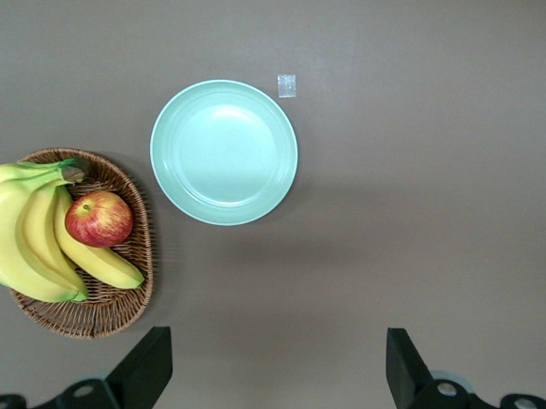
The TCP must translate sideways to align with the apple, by 25 cm to the left.
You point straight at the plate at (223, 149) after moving 10 cm to the left and 10 cm up.
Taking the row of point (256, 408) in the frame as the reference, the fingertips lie above it.
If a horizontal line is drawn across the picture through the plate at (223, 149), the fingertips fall below it.
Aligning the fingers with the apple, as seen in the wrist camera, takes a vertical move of 1 cm up.
